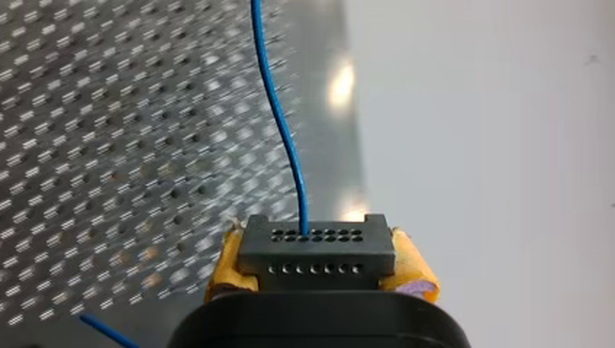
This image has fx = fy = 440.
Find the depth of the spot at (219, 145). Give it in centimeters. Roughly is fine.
It's roughly 34 cm from the lens.

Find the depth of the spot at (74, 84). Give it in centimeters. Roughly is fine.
It's roughly 32 cm from the lens.

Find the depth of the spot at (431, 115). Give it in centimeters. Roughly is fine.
It's roughly 37 cm from the lens.

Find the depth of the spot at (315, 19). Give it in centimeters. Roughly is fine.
It's roughly 36 cm from the lens.

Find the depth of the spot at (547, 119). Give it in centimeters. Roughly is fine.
It's roughly 39 cm from the lens.

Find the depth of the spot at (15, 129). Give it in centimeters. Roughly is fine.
It's roughly 31 cm from the lens.

